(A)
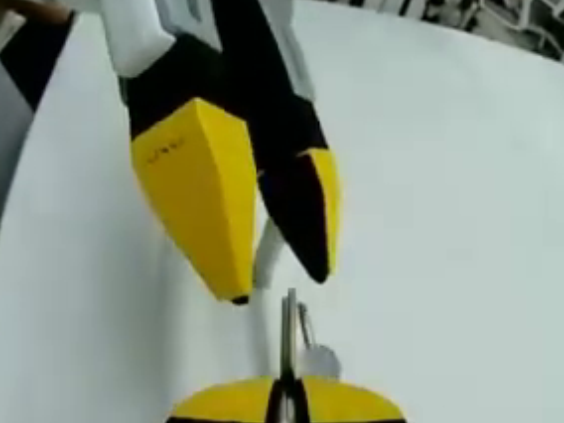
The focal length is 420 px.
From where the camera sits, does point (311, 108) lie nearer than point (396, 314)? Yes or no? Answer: yes
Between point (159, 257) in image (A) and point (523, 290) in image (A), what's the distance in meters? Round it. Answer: 0.27
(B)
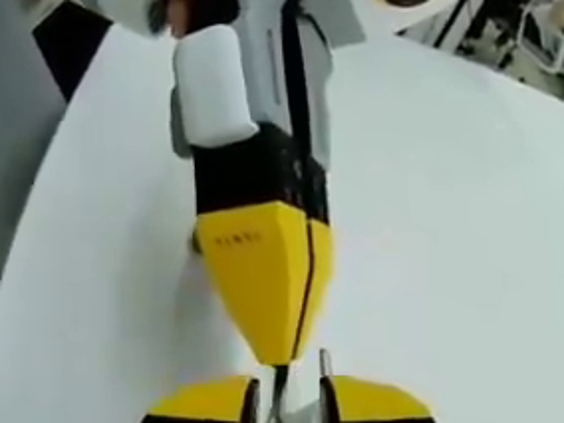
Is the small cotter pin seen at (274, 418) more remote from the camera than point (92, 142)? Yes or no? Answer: no
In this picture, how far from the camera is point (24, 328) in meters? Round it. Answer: 0.19
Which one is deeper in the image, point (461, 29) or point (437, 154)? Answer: point (461, 29)
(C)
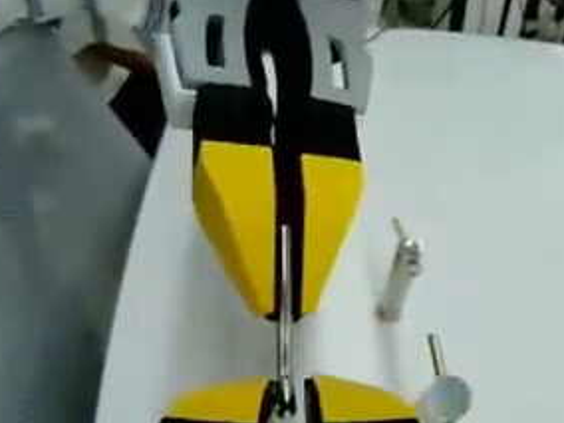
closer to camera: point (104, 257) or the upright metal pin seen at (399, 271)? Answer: upright metal pin seen at (399, 271)
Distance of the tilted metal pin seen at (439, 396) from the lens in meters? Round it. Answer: 0.14
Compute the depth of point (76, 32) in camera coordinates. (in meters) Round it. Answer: 0.27
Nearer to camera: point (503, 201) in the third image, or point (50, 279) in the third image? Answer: point (50, 279) in the third image
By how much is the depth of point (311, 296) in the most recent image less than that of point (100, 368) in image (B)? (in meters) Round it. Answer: 0.08
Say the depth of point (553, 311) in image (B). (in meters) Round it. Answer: 0.31
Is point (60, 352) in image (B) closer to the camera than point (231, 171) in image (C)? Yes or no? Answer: no
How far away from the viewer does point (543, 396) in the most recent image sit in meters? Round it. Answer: 0.19
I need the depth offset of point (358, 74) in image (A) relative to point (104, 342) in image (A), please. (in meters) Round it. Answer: 0.23
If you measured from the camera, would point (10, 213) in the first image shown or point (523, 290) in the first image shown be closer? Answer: point (10, 213) in the first image shown
